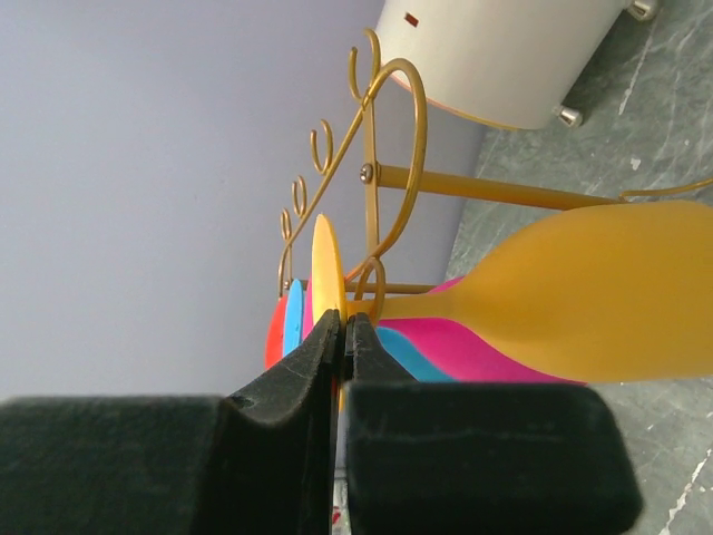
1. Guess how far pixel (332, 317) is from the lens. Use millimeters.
approximately 135 millimetres
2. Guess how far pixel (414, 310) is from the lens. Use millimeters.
approximately 177 millimetres
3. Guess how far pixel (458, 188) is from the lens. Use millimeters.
approximately 210 millimetres
